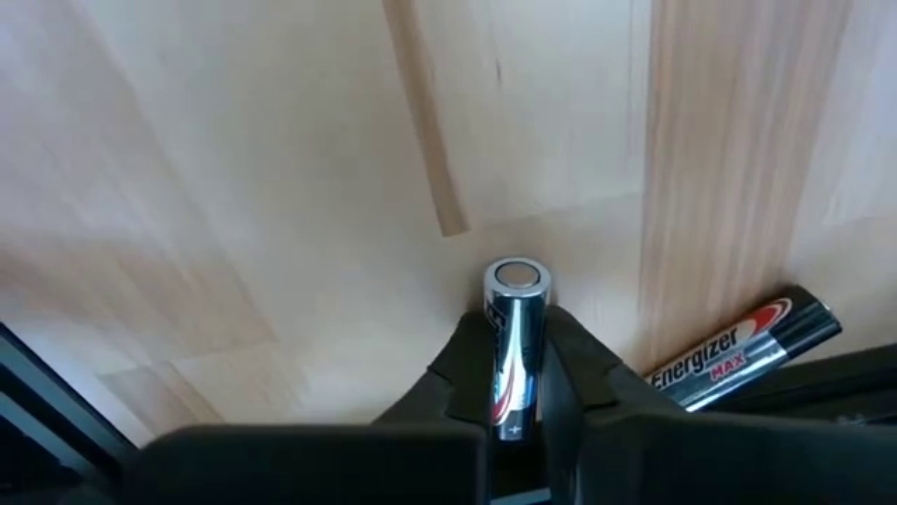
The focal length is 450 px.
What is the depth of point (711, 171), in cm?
9.5
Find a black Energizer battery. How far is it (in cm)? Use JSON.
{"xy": [742, 349], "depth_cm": 11.3}
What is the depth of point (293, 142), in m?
0.084
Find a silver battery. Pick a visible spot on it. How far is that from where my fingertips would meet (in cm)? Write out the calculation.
Where the fingertips would meet: at (499, 332), depth: about 10.9 cm
Silver battery: at (515, 303), depth: about 9.2 cm
Forward = object depth - fingertip depth = 9.2 - 10.9 = -1.7 cm
Right of the fingertips: about 0.1 cm
Down from the fingertips: about -0.9 cm
Distance = sqrt(forward^2 + right^2 + down^2) = sqrt((-1.7)^2 + 0.1^2 + (-0.9)^2) = 1.9 cm
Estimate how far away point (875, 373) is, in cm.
12.6
